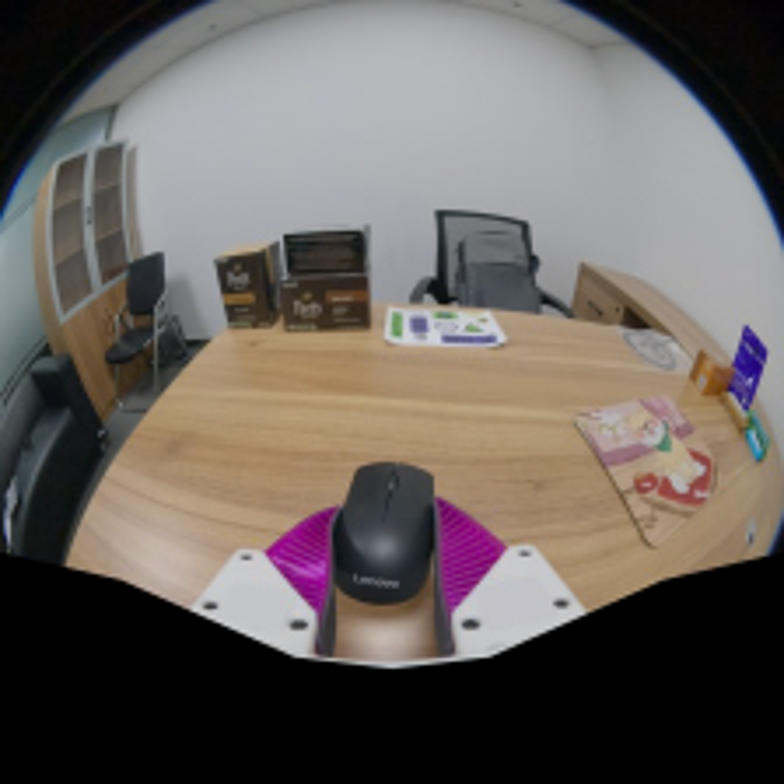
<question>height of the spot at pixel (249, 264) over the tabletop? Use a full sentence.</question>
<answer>The spot at pixel (249, 264) is 12.3 centimetres above the tabletop.</answer>
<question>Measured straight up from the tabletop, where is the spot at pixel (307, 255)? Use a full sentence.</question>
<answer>The spot at pixel (307, 255) is 12.9 centimetres above the tabletop.</answer>
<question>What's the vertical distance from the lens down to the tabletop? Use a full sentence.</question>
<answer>The camera is 23.5 centimetres above the tabletop.</answer>
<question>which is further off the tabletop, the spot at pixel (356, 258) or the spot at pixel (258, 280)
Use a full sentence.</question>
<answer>Of the spot at pixel (356, 258) and the spot at pixel (258, 280), the spot at pixel (356, 258) is higher.</answer>
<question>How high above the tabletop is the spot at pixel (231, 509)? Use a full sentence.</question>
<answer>The spot at pixel (231, 509) is 0.0 centimetres above the tabletop.</answer>
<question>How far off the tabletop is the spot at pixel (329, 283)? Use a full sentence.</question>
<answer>Measured up from the tabletop, the spot at pixel (329, 283) is at 8.4 centimetres.</answer>
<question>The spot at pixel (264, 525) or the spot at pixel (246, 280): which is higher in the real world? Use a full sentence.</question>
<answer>Of the spot at pixel (264, 525) and the spot at pixel (246, 280), the spot at pixel (246, 280) is higher.</answer>
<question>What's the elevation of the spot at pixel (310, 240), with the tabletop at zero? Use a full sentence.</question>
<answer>The spot at pixel (310, 240) is 15.3 centimetres above the tabletop.</answer>
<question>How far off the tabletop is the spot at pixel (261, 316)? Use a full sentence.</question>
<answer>The spot at pixel (261, 316) is 2.3 centimetres above the tabletop.</answer>
